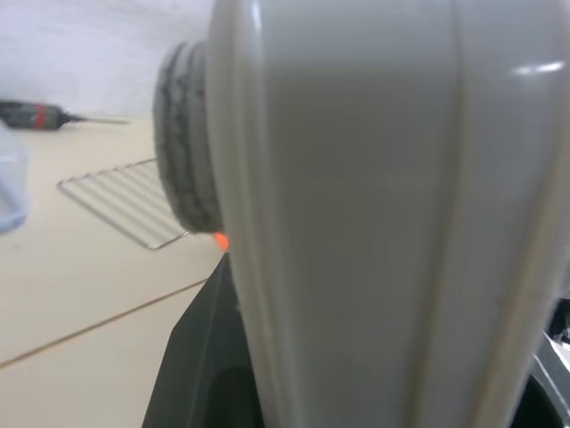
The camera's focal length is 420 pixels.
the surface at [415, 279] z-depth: 6 cm
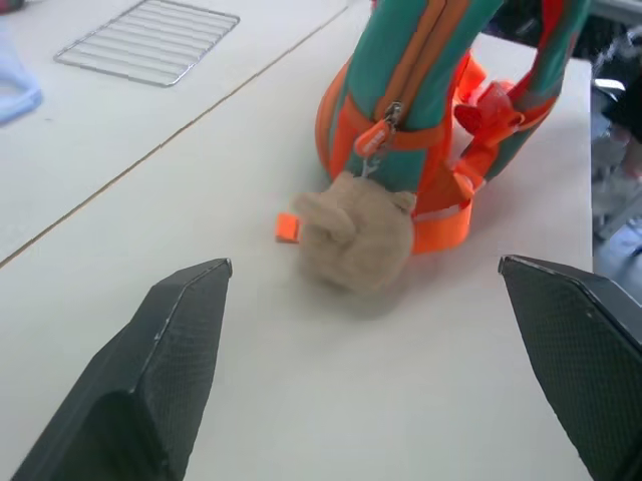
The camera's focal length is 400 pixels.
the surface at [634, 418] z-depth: 6 cm
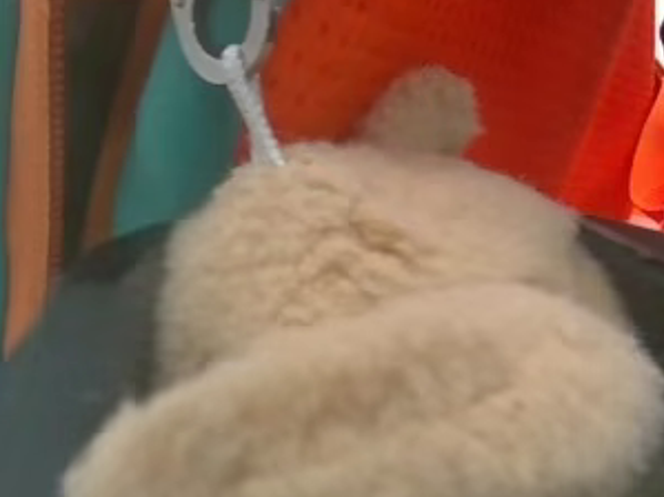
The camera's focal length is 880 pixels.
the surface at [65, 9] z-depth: 8 cm
